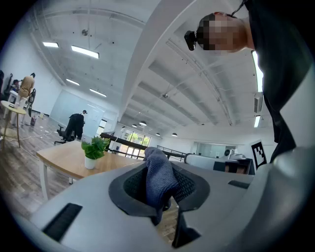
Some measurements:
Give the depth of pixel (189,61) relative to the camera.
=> Around 156.4 centimeters.
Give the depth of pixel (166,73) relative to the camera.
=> Around 245.3 centimeters.
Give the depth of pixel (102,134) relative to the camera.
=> Around 112.9 centimeters.
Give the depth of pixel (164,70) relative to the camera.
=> Around 234.1 centimeters.
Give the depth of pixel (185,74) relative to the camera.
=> Around 225.2 centimeters.
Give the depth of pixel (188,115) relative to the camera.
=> Around 506.2 centimeters.
